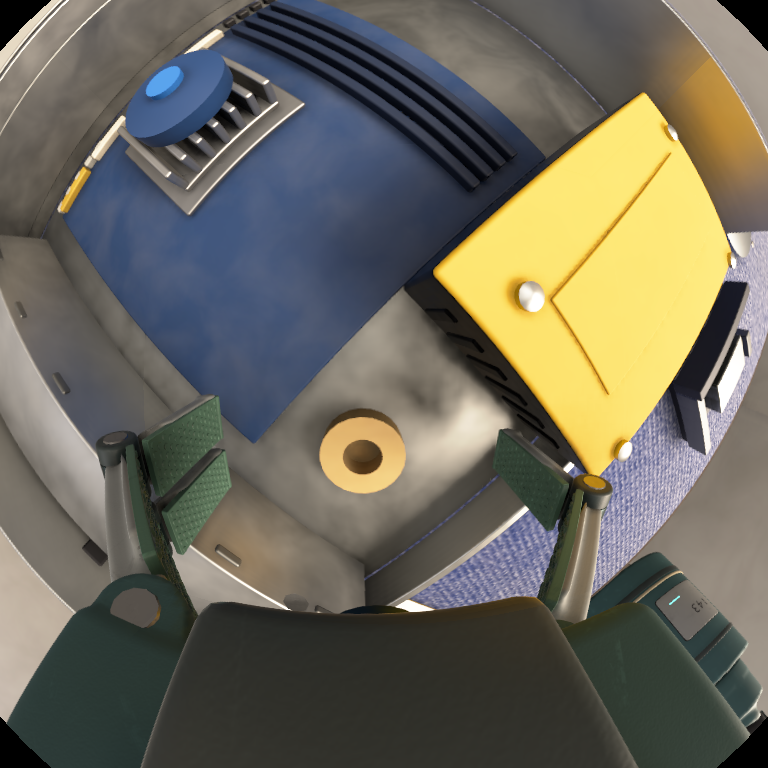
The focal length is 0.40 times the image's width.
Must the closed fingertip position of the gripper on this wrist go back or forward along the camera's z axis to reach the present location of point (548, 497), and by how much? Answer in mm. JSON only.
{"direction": "back", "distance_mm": 52}

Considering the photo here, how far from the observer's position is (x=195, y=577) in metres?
0.134

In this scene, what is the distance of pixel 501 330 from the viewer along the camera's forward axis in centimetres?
11.1

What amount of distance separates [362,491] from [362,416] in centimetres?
5.4

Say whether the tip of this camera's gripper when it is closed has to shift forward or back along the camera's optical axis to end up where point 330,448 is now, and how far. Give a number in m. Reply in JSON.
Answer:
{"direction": "forward", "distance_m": 0.019}

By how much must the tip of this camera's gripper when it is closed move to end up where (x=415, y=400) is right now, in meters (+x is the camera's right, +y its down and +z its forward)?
(0.035, -0.027, 0.034)

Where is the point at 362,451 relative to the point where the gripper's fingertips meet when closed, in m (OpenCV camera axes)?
(-0.002, 0.010, 0.041)

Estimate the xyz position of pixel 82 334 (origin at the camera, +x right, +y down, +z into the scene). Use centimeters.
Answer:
(-22.8, -3.7, 14.9)

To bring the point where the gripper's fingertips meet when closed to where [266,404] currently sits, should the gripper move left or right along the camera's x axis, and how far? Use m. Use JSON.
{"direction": "left", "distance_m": 0.063}

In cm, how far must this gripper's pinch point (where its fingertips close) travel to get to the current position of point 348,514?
8.5

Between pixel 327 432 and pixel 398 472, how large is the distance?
5.4 centimetres

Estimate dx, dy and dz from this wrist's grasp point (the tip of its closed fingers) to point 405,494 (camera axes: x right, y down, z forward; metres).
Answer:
(0.030, 0.047, 0.052)

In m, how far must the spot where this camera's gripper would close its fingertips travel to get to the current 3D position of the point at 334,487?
0.065

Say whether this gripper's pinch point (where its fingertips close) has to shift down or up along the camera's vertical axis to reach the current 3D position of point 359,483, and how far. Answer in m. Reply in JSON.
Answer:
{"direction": "down", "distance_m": 0.029}

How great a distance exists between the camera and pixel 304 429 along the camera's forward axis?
0.205m

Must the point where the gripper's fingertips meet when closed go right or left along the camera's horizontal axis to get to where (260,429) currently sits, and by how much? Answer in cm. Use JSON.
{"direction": "left", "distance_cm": 7.0}

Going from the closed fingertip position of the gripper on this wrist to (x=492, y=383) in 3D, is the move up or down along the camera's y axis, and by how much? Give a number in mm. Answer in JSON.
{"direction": "up", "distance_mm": 38}

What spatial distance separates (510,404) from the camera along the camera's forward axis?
181 mm

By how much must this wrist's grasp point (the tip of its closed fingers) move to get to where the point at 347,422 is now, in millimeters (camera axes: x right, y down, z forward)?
(-9, -14, 16)

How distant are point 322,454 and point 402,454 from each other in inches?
2.04
